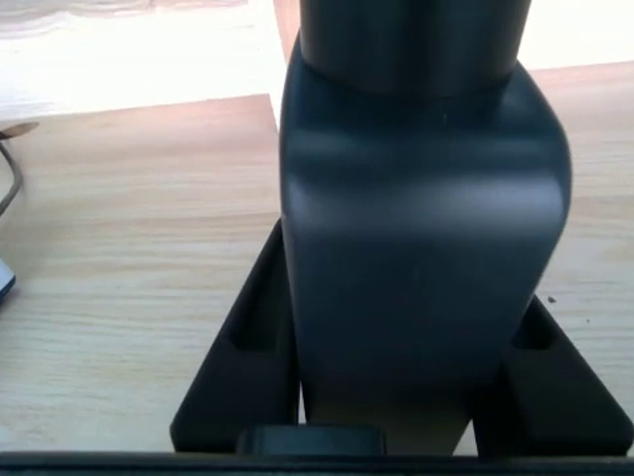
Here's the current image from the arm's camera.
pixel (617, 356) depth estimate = 6.2in
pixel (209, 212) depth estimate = 11.7in
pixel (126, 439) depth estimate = 6.7in
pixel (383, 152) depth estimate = 2.1in
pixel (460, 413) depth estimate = 3.3in
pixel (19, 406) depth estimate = 7.6in
